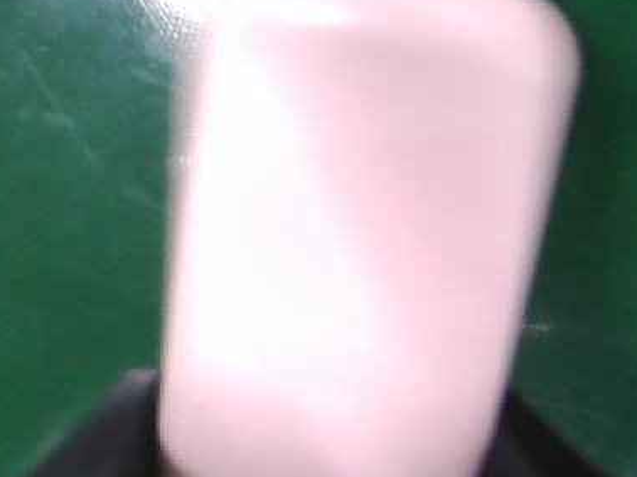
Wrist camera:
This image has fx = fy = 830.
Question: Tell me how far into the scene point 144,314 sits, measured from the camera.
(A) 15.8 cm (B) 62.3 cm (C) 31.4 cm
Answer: (A)

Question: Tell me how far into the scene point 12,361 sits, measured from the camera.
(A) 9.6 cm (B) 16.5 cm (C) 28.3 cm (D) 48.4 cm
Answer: (B)

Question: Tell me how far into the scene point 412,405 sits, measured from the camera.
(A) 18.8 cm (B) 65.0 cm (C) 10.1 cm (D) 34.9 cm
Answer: (C)

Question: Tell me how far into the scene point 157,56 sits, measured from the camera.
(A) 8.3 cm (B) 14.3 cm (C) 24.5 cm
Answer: (B)

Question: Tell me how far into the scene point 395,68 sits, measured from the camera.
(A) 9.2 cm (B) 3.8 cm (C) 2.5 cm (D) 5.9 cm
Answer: (A)

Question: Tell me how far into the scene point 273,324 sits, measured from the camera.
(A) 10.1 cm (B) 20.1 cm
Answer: (A)

